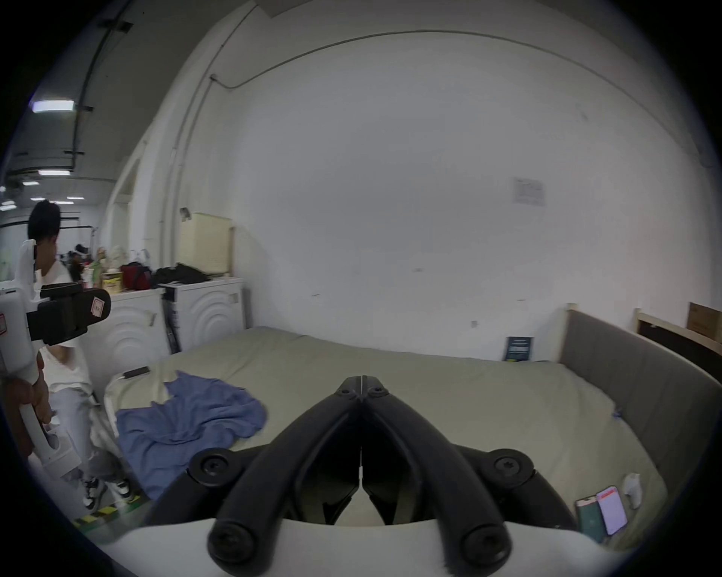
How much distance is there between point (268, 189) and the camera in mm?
1441

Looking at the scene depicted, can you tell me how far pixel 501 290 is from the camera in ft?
3.375

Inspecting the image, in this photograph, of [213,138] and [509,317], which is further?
[213,138]

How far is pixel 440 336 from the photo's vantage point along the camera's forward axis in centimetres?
115.8

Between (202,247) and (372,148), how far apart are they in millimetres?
1380

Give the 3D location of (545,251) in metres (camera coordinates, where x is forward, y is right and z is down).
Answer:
(0.914, 1.061, -0.217)

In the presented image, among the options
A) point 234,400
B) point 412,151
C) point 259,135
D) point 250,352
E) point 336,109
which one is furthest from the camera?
point 259,135

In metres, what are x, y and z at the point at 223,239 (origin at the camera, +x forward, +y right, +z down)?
(1.467, -1.117, -0.400)

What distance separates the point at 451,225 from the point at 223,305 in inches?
60.67

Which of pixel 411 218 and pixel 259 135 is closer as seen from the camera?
pixel 411 218

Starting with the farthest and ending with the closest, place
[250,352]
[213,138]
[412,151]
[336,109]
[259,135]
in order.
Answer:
1. [213,138]
2. [259,135]
3. [336,109]
4. [412,151]
5. [250,352]

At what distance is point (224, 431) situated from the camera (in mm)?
414

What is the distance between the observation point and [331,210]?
4.244 ft

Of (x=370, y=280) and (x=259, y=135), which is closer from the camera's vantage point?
(x=370, y=280)

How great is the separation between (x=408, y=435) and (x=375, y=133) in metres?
1.522

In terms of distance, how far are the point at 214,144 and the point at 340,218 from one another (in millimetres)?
1950

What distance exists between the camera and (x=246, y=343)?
110.2cm

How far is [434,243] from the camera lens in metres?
1.126

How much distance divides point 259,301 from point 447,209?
1.476 metres

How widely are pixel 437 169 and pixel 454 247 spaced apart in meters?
0.477

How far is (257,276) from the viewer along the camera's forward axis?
1.546 metres

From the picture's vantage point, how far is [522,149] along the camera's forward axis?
0.877 metres

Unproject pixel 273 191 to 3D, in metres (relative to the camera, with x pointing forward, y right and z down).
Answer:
(1.428, -0.669, -0.738)
